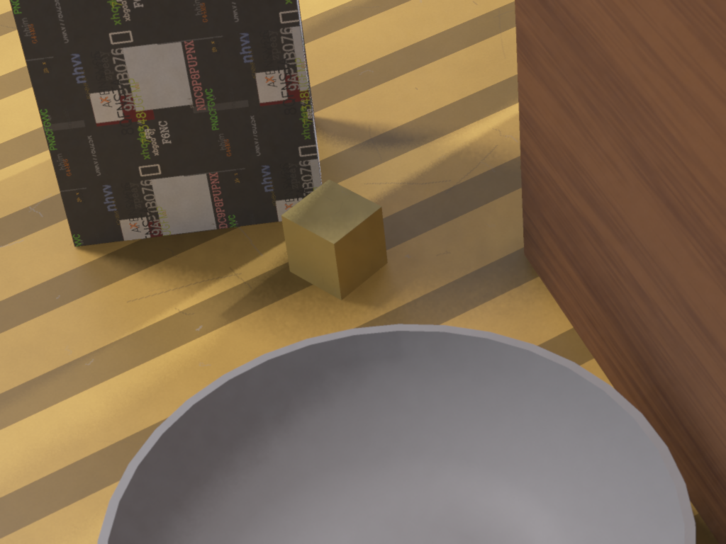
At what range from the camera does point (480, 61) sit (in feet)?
2.406

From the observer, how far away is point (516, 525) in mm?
544

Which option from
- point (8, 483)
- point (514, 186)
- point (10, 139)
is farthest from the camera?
point (10, 139)

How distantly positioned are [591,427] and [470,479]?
0.043 metres

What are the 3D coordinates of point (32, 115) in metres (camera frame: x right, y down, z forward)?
(-0.137, -0.065, 0.733)

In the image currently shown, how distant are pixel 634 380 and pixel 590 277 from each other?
0.122 ft

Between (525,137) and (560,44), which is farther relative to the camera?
(525,137)

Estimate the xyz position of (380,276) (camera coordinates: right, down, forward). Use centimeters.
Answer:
(0.6, 0.2, 64.1)

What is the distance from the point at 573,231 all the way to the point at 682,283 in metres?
0.083

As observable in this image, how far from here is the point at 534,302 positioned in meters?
0.623

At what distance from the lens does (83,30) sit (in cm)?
60.3

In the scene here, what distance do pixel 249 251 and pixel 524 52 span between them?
0.141 meters

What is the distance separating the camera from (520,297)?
62.6cm

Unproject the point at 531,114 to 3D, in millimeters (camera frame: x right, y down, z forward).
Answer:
(56, -52, 587)

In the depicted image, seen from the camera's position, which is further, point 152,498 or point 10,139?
point 10,139

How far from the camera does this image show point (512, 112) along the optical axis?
0.706m

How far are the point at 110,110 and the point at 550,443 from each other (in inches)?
7.89

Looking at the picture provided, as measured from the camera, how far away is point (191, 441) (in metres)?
0.545

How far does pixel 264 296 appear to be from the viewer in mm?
638

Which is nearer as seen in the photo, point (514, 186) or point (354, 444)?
point (354, 444)

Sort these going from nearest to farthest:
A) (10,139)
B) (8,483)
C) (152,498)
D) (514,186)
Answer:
(152,498) < (8,483) < (514,186) < (10,139)

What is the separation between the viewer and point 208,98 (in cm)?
62.7

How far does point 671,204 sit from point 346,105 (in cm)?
24.9
